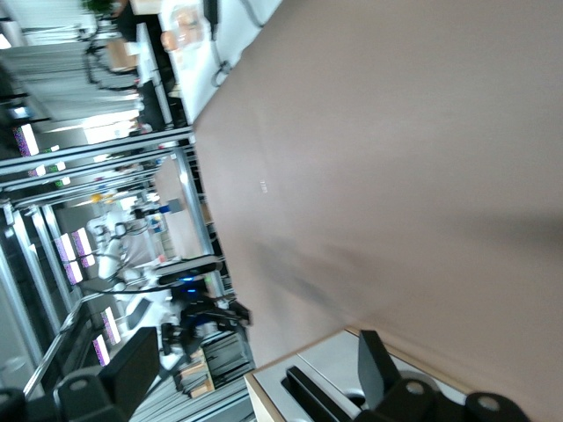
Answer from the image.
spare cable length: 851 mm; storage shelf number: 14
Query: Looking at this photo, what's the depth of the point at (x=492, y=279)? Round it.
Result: 13 inches.
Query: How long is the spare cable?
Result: The spare cable is 851 mm long.
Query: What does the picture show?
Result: It shows a tilted view from a gripper's camera of a broad, pale beige surface beside a workspace with metal frames and robotic equipment.
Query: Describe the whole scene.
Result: A tilted view shows a large, plain, pale pinkish-beige surface filling most of the right side. On the left is a cluttered workspace with metal framing, cables and what looks like a white and black robot arm. Black gripper parts show along the bottom edge.
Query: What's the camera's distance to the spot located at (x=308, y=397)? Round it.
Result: 17 inches.
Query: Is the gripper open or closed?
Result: The gripper is open, with its two black fingers set wide apart.
